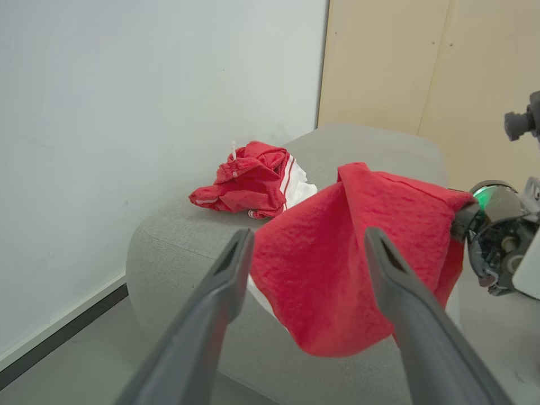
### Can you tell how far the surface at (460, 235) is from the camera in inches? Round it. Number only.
6

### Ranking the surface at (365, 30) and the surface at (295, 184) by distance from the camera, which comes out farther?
surface at (365, 30)

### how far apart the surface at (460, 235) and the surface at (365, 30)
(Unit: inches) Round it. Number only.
56

